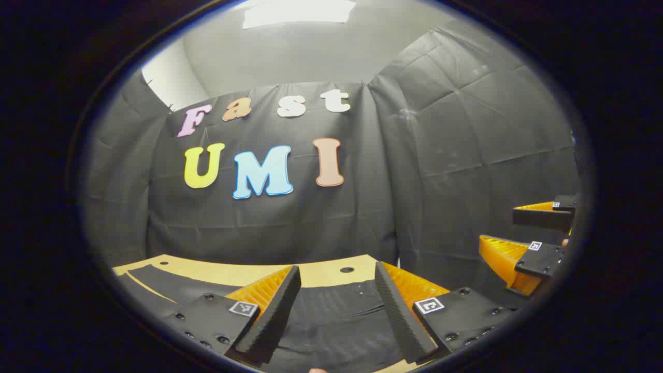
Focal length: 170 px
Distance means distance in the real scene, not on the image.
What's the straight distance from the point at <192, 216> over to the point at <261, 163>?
approx. 74.4 cm

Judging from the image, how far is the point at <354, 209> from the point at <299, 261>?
approx. 52.5 cm

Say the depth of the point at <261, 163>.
approx. 104.8 cm

